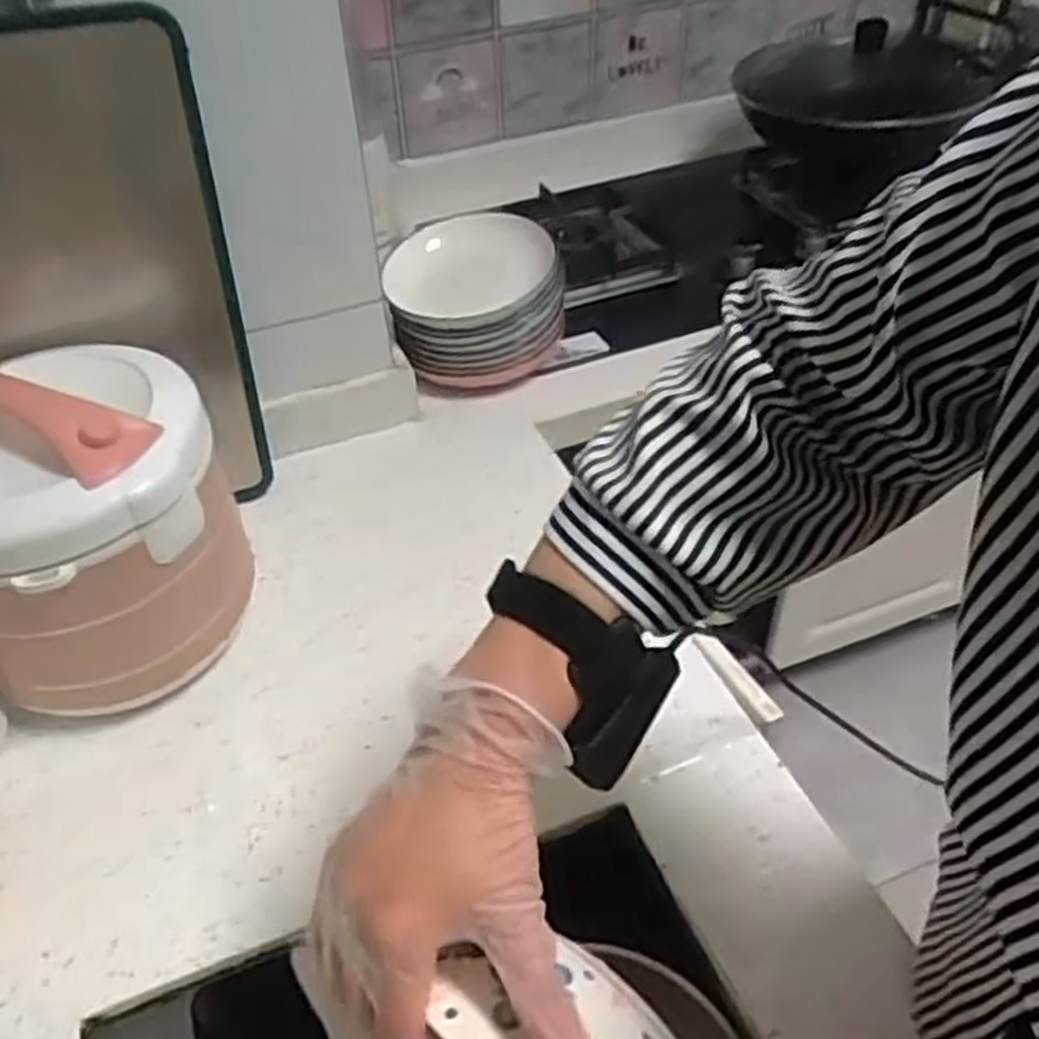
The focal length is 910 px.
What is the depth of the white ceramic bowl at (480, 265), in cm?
98.4
